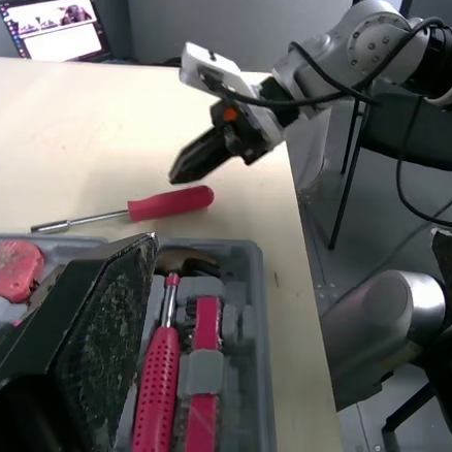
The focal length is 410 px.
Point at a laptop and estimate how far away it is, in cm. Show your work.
Pixel: (55, 13)
Endpoints: (9, 32), (99, 21)
Span in the image = √((99 − 9)² + (32 − 21)²) = 91 px
Actual span ≈ 24.9 cm
Distance from the camera = focal length × actual span ÷ span in the image = 410 × 24.9 ÷ 91 = 112.2 cm
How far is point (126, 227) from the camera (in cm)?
38.4
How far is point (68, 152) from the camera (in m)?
0.488
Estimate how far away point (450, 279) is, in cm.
9.8
